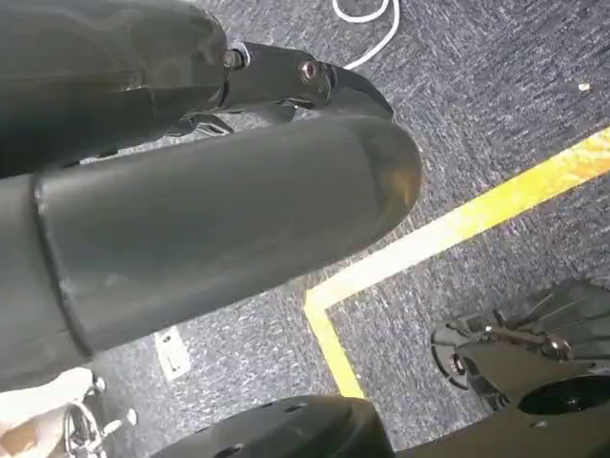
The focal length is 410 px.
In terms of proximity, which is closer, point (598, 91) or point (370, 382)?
point (598, 91)

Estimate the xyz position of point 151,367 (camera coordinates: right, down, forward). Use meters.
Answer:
(-0.442, 0.398, 1.137)

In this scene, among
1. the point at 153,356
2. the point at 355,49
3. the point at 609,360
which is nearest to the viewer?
the point at 609,360

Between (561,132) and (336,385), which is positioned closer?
(561,132)

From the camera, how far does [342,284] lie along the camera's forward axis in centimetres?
73.6

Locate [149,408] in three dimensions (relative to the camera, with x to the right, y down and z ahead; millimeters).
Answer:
(-455, 524, 1153)

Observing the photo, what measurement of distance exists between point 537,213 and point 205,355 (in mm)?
773

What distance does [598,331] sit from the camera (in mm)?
504

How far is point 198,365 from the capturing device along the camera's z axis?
100.1 centimetres

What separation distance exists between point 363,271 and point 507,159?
10.94 inches

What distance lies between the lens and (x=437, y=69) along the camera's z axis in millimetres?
616

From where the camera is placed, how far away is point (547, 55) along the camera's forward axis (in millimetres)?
537

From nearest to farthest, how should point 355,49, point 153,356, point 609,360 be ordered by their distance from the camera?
1. point 609,360
2. point 355,49
3. point 153,356

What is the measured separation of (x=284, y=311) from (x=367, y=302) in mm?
193

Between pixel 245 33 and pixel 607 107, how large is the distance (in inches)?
25.32

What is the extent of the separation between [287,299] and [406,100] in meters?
0.427

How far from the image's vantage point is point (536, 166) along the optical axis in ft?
1.795

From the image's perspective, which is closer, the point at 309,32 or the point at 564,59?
the point at 564,59

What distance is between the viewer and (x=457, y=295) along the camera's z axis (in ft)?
2.021

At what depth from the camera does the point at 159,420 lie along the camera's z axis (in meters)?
1.124

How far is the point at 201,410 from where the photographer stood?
100.4 cm

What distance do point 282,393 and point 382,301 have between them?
1.045 feet

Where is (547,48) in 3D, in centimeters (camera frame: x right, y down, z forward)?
(30.7, -23.0, 53.7)
